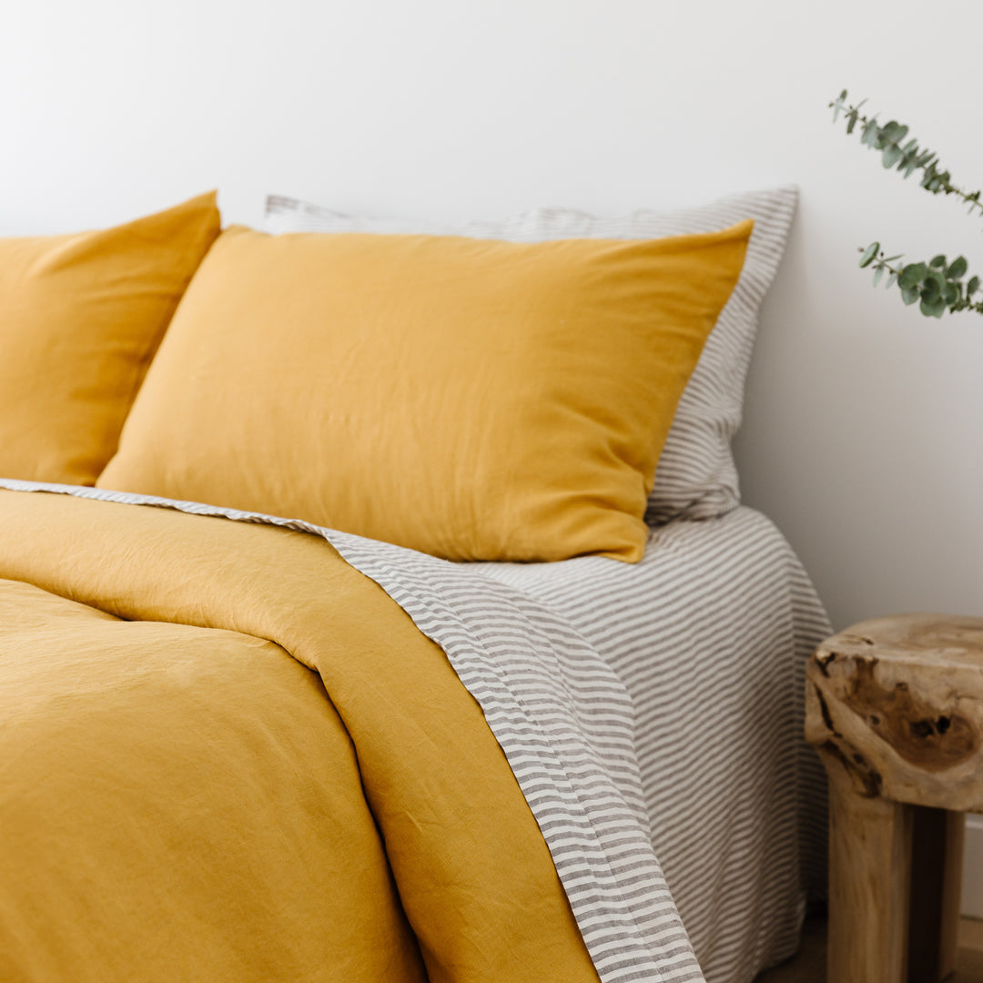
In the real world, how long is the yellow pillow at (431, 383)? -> Approx. 0.67 metres
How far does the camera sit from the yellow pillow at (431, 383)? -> Approx. 2.05 metres
